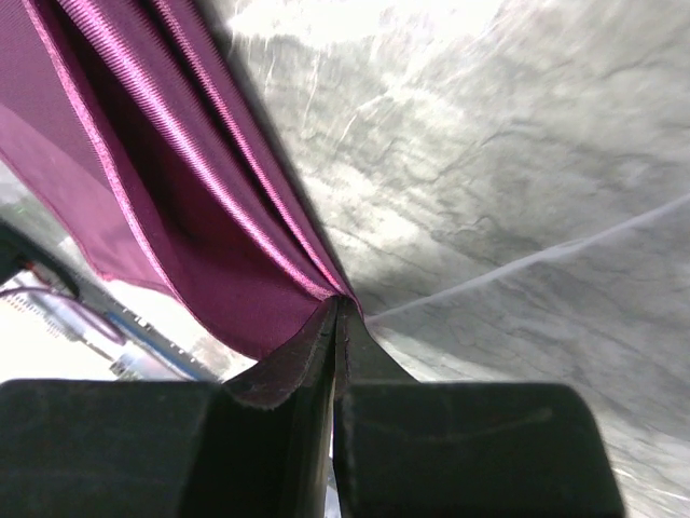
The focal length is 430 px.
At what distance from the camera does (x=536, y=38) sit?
0.062 metres

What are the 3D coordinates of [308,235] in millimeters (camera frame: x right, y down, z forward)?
(-13, -6, 127)

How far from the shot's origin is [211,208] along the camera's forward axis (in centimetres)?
13.3

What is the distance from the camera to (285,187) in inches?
4.65

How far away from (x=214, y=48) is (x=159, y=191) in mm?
61

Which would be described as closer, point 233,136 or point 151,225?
point 233,136

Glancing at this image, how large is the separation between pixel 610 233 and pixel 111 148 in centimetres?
13.5

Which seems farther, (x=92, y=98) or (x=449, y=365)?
(x=449, y=365)

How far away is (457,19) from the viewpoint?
0.066 meters

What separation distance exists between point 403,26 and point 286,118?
0.131 feet

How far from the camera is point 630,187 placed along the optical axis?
69 mm

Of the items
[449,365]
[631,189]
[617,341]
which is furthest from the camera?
[449,365]

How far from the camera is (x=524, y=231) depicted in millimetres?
87

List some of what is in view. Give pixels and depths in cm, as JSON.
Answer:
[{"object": "cloth", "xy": [162, 183], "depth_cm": 13.8}]

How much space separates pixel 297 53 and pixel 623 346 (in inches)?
3.77

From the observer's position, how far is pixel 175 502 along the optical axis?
2.9cm

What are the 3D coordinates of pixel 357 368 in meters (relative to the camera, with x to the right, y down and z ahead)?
(0.001, 0.022, 0.085)

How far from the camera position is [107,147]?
128 millimetres
